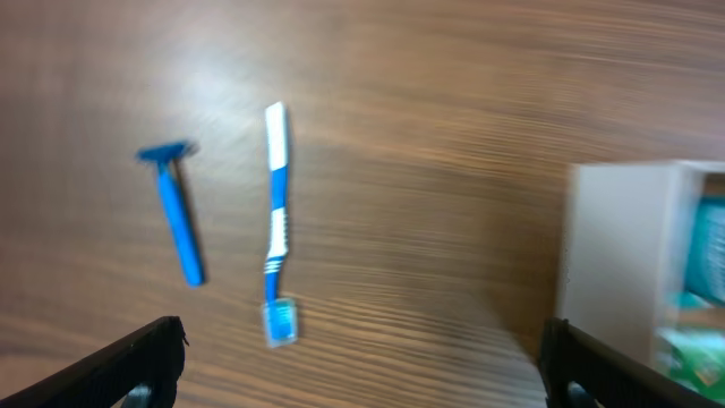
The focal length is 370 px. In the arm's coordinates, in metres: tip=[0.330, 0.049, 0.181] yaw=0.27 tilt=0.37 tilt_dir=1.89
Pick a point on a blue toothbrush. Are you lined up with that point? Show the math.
Blue toothbrush: pixel (278, 309)
Where the gripper would land: (366, 226)
Error right in the image ≈ -0.069 m
Error up in the image ≈ -0.067 m
Image right, in the arm's axes = (cos(yaw), sin(yaw)) = (cos(0.27), sin(0.27)) = (0.964, 0.267)
Image up, in the arm's axes = (-sin(yaw), cos(yaw)) = (-0.267, 0.964)
Move = error right · image right + error up · image up = -0.069 · (0.964, 0.267) + (-0.067) · (-0.267, 0.964) = (-0.049, -0.083) m
New position = tip + move = (0.330, 0.049) + (-0.049, -0.083) = (0.281, -0.034) m
Length of the move = √((-0.049)² + (-0.083)²) = 0.096 m
Lined up (within 0.02 m)? 0.096 ≥ 0.02, so no
